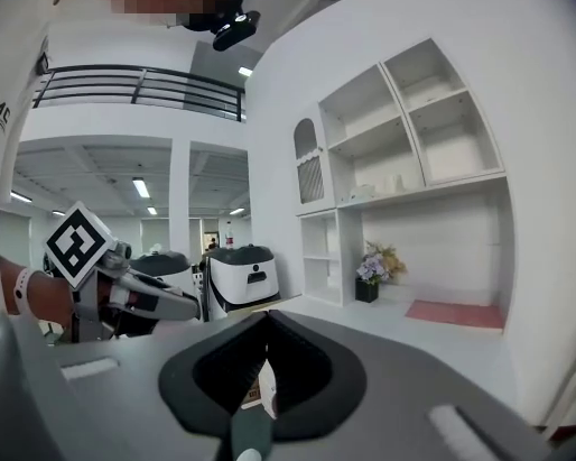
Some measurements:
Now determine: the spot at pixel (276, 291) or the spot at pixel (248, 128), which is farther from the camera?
the spot at pixel (248, 128)
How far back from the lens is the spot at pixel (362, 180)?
approx. 1.03 metres
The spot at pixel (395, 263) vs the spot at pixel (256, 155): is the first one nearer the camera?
yes
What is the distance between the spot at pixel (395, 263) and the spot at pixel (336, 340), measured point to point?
approx. 1.01 metres
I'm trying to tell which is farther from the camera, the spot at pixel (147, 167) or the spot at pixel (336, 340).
the spot at pixel (147, 167)
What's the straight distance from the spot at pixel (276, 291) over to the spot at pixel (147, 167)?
approx. 3.62 metres
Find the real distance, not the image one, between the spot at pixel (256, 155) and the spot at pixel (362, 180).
approx. 1.61 metres
